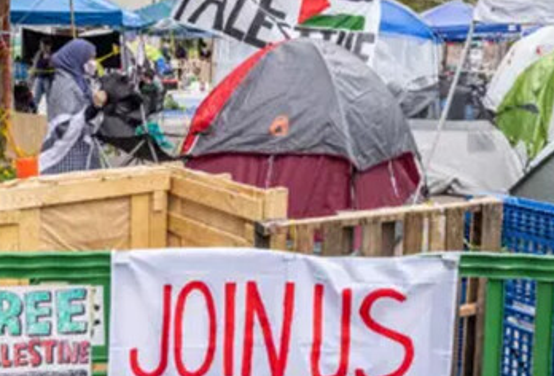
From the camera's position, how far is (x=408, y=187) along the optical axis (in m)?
7.39

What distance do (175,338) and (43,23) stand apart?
13.9 meters

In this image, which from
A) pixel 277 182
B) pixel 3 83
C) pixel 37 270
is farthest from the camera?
pixel 3 83

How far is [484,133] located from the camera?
10.3 metres

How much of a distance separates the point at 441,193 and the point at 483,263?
14.4 ft

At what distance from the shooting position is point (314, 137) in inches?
258

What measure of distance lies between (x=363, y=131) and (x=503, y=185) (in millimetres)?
3254

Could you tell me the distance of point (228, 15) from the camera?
7.39 metres

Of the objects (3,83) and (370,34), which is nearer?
(370,34)

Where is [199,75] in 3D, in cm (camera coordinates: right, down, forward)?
(-284, -414, 2908)

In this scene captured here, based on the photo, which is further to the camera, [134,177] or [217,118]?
[217,118]

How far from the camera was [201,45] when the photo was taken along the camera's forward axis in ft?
122

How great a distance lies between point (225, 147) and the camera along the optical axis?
21.8 ft

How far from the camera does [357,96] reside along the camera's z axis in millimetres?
6939

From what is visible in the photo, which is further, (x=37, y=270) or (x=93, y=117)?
(x=93, y=117)

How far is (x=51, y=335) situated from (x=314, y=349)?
1067 millimetres

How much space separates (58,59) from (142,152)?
2532 millimetres

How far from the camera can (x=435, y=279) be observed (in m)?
3.36

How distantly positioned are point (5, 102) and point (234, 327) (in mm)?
8499

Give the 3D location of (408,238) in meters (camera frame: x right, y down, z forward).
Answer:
(0.66, 0.25, 4.05)

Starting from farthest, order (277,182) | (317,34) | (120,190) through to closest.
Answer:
(317,34)
(277,182)
(120,190)

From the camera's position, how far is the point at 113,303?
3.23 metres

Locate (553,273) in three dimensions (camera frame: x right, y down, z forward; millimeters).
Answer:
(1154, 354, 3357)
